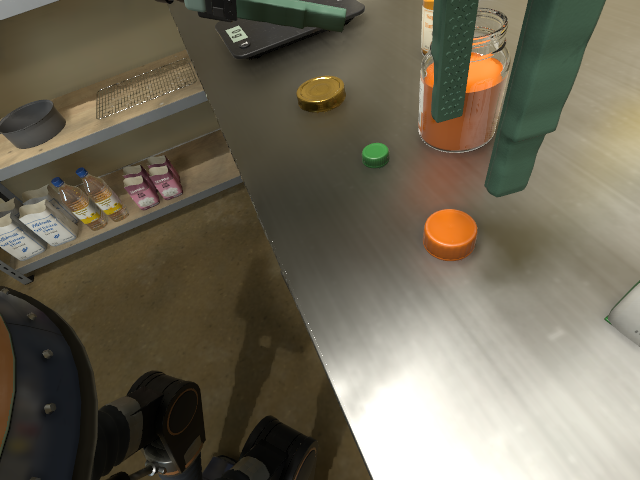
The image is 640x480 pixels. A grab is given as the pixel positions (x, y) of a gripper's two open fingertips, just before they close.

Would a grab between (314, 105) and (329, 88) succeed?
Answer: No

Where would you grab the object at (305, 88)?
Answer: [[289, 104], [353, 89]]

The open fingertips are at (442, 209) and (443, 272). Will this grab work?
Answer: Yes

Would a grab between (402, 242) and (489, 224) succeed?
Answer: Yes

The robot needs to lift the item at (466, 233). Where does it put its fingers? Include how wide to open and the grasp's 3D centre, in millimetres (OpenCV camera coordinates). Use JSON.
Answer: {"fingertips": [[409, 234], [489, 245]], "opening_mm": 59, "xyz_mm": [100, 0, 280]}

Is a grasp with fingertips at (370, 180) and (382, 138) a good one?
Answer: Yes

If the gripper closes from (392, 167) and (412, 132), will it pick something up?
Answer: No

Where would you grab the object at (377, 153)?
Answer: [[351, 145], [402, 171]]

